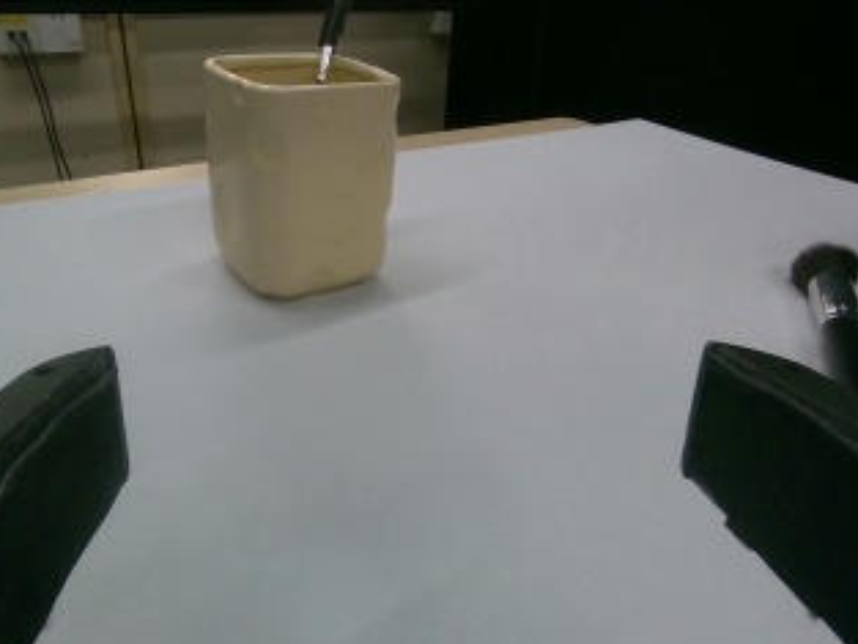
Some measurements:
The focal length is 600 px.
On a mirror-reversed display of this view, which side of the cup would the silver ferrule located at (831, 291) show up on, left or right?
Left.
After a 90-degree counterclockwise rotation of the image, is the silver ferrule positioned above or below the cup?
Above.
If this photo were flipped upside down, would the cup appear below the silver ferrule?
Yes.
